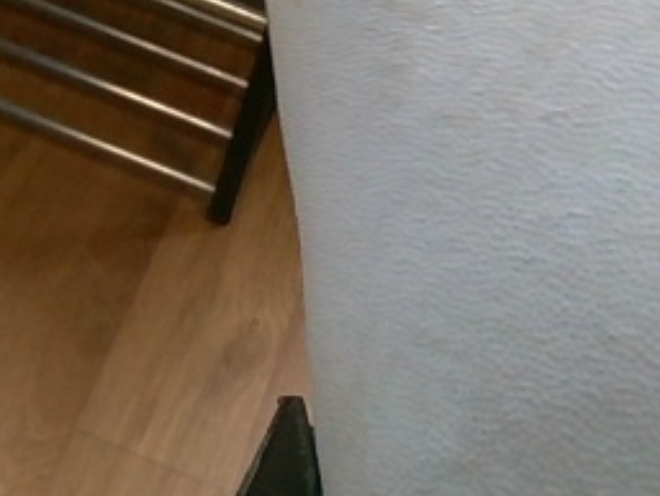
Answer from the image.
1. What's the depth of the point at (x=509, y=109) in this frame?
2.7 in.
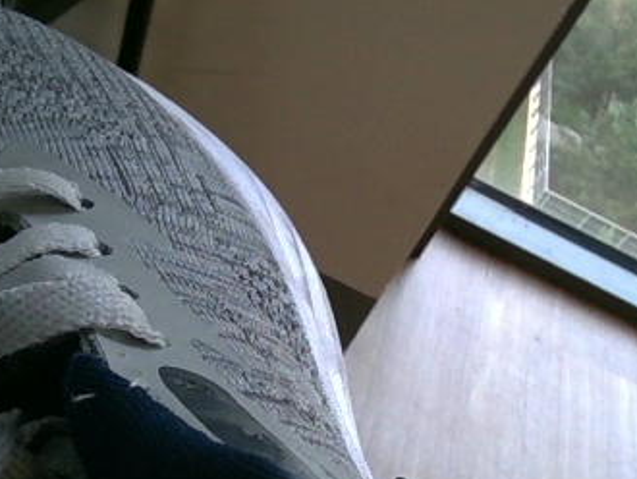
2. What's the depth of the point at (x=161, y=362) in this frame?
3.6 in.
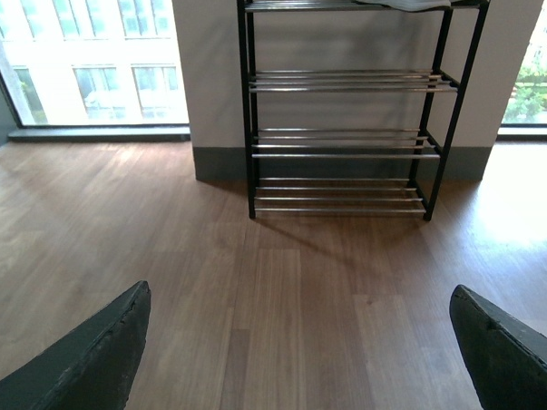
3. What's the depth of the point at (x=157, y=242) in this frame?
37.1 in.
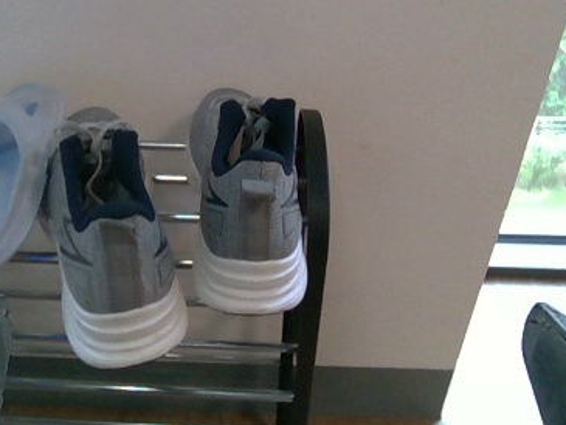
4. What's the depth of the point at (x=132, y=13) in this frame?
21.2 in.
